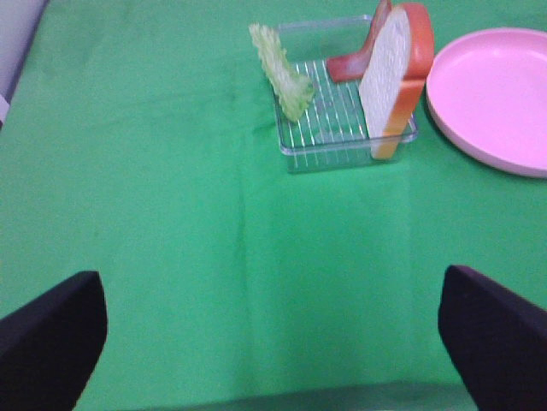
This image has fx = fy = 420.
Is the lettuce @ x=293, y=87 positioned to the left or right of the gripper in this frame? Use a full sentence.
Aligning the TCP with the lettuce @ x=293, y=87 requires a shift to the right.
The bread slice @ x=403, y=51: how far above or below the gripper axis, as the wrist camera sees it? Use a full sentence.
Seen from the wrist camera, the bread slice @ x=403, y=51 sits off the gripper axis vertically, at 51 millimeters up.
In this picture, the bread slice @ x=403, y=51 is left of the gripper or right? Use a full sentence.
Relative to my fingers, the bread slice @ x=403, y=51 is on my right.
